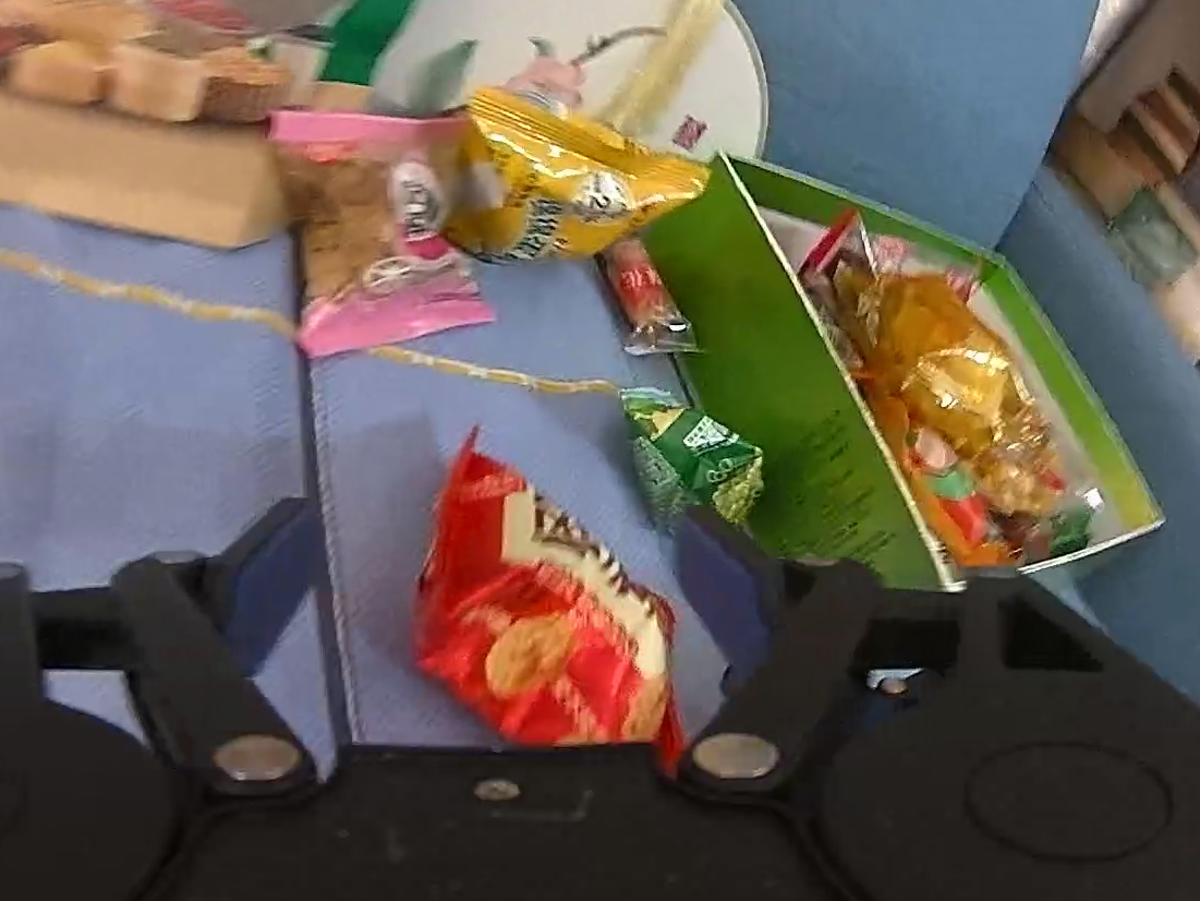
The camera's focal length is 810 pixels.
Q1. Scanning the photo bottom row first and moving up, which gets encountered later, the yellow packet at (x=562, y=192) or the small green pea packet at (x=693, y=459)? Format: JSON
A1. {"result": "the yellow packet"}

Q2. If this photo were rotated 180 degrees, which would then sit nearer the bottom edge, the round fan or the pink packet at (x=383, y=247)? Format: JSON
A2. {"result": "the round fan"}

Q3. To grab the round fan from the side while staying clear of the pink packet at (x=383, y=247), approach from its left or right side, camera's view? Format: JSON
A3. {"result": "right"}

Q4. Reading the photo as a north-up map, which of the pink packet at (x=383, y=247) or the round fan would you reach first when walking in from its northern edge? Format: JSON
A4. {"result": "the round fan"}

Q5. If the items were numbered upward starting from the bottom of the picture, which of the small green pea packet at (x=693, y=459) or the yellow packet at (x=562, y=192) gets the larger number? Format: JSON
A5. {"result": "the yellow packet"}

